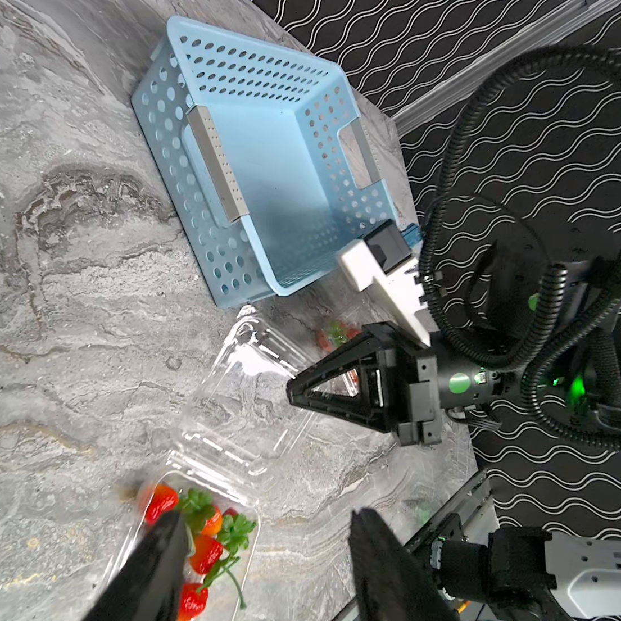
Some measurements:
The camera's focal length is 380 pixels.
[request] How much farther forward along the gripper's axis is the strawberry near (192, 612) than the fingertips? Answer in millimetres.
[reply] That'd be 83 millimetres.
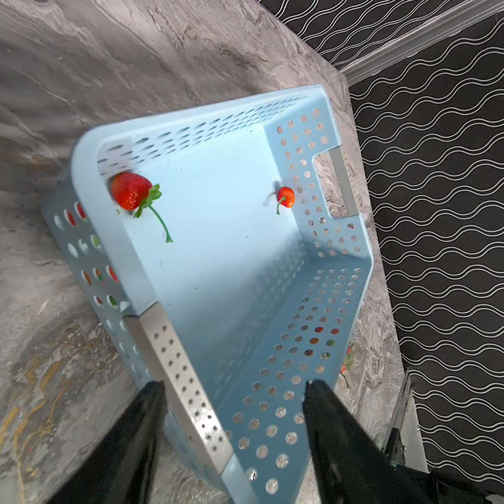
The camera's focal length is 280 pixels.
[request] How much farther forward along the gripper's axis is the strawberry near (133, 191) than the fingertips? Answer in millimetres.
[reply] That'd be 121 millimetres.
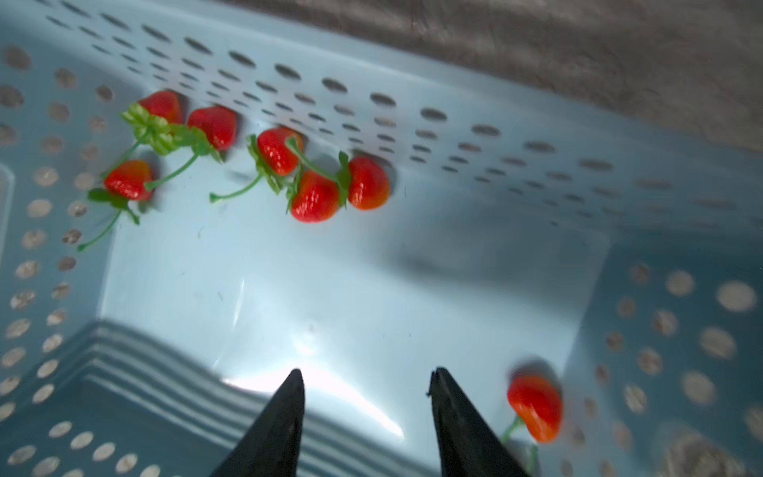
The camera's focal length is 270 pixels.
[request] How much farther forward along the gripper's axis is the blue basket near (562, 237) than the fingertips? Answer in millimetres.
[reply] That'd be 60 millimetres.
